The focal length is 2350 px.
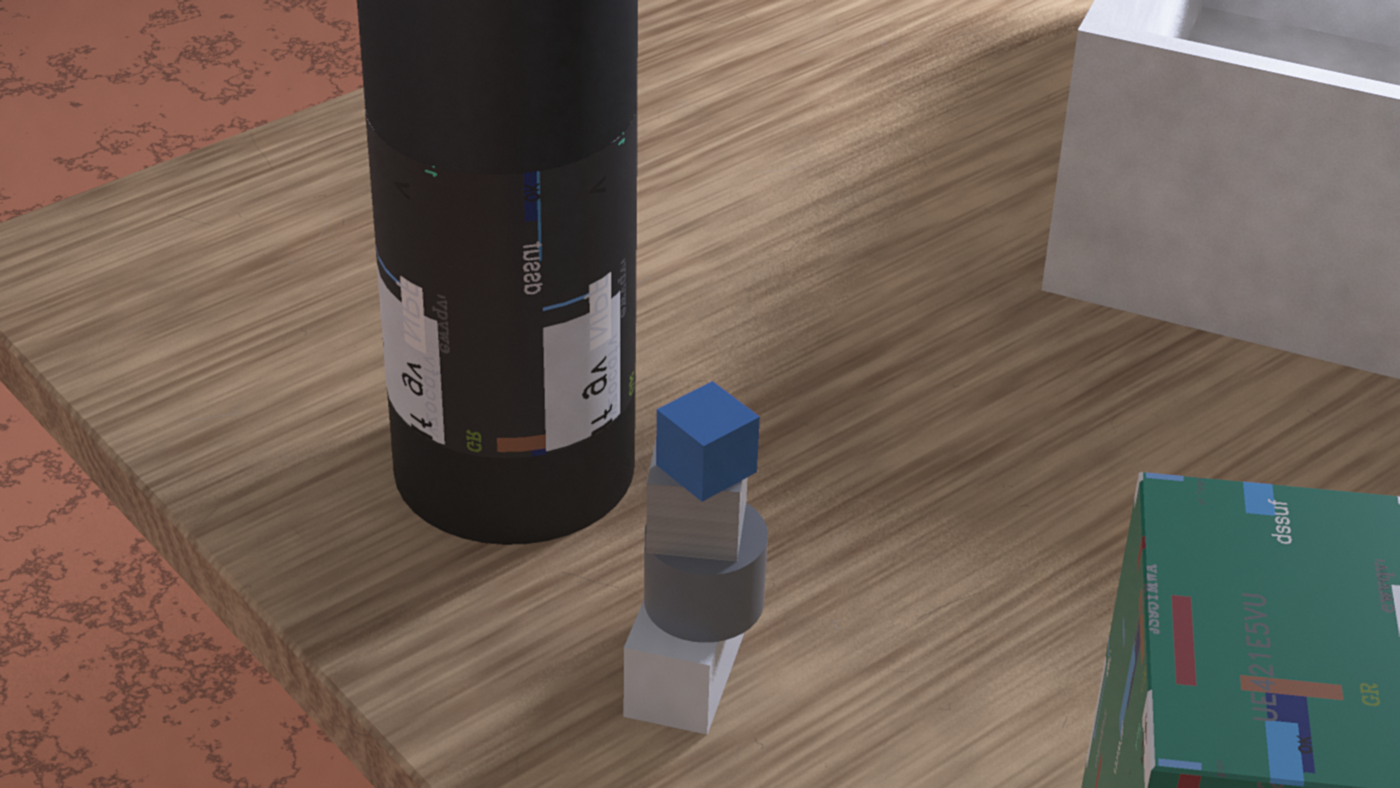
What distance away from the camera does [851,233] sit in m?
0.979

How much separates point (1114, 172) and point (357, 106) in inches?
13.60

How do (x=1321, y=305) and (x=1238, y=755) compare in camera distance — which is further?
(x=1321, y=305)

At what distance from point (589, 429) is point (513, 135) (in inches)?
5.00

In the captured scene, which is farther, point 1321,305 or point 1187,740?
point 1321,305

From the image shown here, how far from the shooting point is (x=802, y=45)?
43.22 inches

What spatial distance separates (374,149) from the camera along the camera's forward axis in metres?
0.752

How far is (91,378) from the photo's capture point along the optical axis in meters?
0.893

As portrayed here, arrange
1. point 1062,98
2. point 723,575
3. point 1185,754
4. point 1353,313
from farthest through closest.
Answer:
point 1062,98, point 1353,313, point 723,575, point 1185,754

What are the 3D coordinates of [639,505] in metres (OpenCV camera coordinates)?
(-0.022, 0.040, 0.843)

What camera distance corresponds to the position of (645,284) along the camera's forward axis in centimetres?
94.8

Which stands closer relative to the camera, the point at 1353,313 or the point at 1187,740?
the point at 1187,740

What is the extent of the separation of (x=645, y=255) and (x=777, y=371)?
9.2cm

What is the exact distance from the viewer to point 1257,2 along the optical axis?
1117 mm

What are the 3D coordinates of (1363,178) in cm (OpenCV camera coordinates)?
(24.4, -7.9, 86.6)

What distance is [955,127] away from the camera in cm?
104.5

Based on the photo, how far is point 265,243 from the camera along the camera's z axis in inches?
37.95

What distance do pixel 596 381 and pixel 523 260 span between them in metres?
0.064

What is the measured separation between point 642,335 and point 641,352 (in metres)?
0.011

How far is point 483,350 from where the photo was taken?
2.532ft

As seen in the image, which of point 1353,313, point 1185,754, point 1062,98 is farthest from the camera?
point 1062,98

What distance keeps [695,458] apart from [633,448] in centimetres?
14.7

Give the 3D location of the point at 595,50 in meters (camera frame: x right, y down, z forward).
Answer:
(-0.032, -0.105, 0.716)
